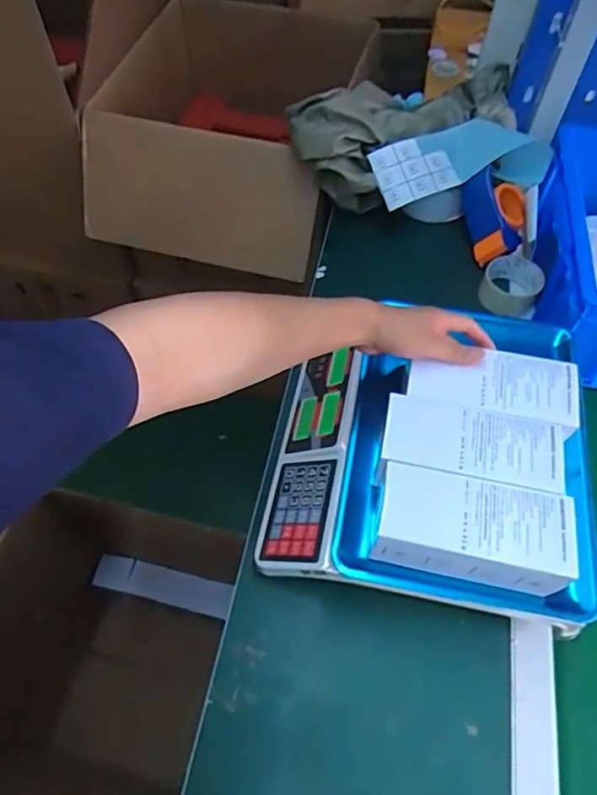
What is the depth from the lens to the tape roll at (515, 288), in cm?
80.2
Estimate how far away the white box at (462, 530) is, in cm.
46.9
